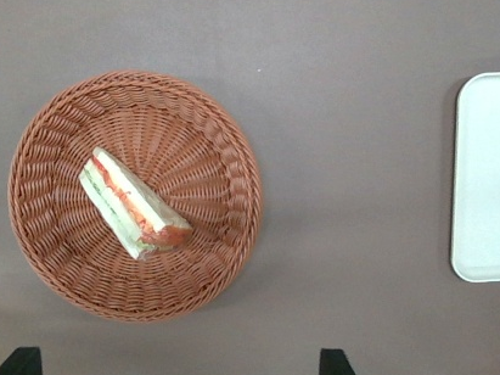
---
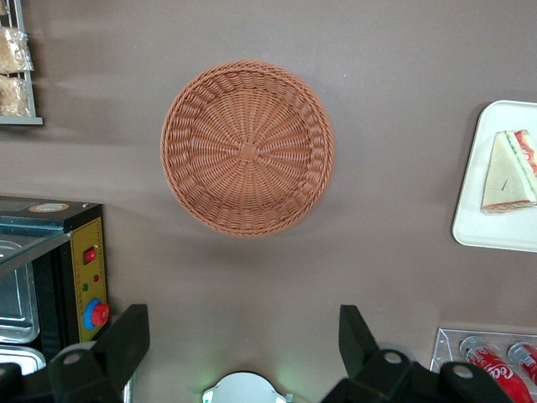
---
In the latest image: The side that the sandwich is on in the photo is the right.
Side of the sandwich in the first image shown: left.
